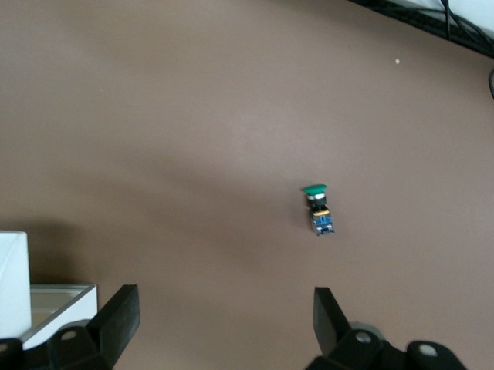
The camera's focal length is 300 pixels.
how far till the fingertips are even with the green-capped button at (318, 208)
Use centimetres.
Roughly 31.4 centimetres ahead of the tips.
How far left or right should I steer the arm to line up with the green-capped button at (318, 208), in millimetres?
125 millimetres to the right, approximately.
